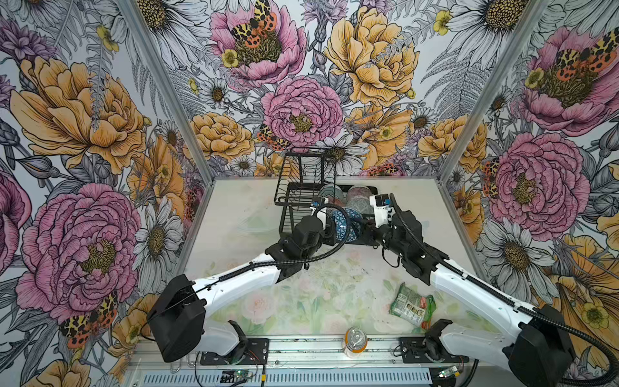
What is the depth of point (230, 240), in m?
1.010
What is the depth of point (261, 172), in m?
1.259
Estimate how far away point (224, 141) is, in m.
1.117
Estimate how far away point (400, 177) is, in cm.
129.4
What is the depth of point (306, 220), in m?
0.604
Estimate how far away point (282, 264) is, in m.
0.564
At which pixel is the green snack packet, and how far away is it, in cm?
(417, 309), 80.5 cm
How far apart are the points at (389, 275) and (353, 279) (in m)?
0.136
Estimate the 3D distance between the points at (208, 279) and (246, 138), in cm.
77.1
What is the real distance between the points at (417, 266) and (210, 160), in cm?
104.0
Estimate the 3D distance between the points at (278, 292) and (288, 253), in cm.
34.6
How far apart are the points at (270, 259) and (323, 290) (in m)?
0.392
